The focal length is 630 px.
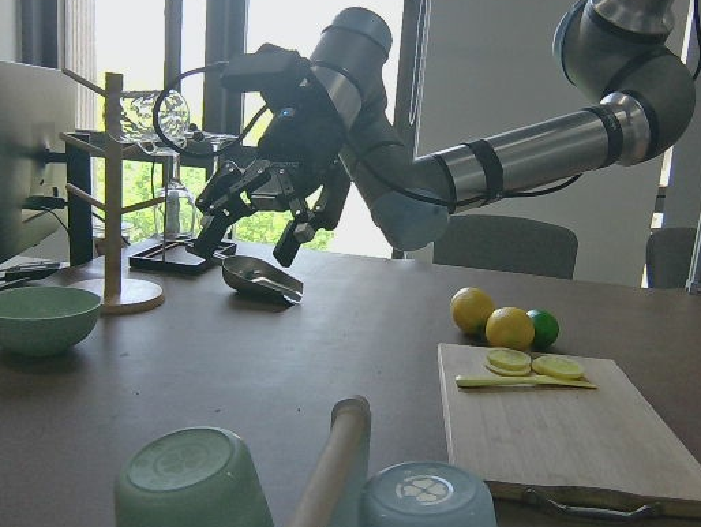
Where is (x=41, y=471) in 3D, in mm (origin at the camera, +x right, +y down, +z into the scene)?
(-257, 173, 546)

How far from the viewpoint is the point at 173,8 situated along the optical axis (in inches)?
54.20

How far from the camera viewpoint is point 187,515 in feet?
0.851

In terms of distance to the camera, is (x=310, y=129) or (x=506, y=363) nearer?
(x=310, y=129)

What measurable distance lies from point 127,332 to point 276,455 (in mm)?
372

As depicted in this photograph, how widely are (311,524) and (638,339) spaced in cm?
89.5

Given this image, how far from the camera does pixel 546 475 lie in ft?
1.823

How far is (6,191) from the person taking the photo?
3.407ft

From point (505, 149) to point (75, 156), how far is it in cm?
84.0

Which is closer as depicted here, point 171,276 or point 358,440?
point 358,440

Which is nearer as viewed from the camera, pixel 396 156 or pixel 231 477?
pixel 231 477

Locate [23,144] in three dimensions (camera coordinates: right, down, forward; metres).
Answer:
(-0.549, -0.201, 1.090)

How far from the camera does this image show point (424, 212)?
63.1 centimetres

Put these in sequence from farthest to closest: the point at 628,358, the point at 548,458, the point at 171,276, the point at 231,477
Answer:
1. the point at 171,276
2. the point at 628,358
3. the point at 548,458
4. the point at 231,477

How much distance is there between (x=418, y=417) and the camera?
2.240 ft

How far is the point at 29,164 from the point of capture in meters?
1.118

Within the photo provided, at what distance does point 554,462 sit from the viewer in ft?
1.901

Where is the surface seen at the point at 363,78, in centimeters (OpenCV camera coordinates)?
(1.3, -18.1, 61.5)

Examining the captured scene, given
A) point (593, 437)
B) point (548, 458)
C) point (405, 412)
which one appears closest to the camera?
point (548, 458)

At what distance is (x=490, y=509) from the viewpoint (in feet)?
0.888

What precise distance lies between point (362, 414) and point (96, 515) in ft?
0.979

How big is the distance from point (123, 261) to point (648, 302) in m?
1.004

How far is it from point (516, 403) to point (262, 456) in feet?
0.933
